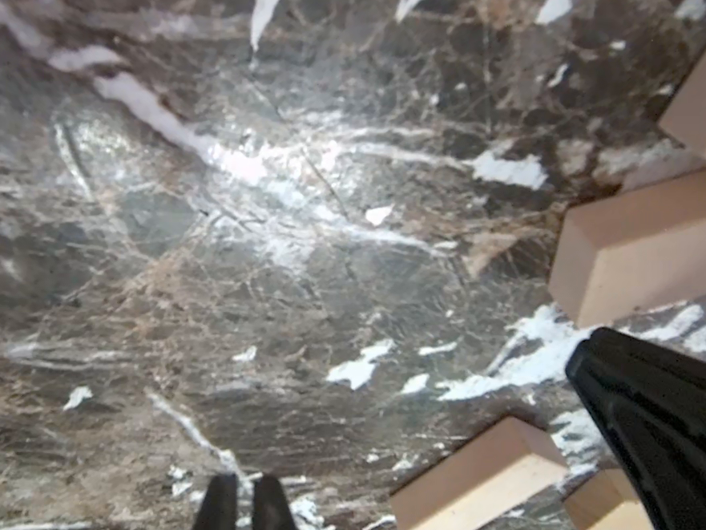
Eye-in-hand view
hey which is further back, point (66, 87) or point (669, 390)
Point (669, 390).

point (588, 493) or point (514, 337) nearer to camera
Point (514, 337).

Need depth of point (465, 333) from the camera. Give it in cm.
17.0 cm.

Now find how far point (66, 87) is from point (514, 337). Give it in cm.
14.4 cm.

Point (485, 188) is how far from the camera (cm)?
13.3 cm.

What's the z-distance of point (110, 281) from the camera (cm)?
11.6 cm.

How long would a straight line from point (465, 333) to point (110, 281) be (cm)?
10.3 cm.

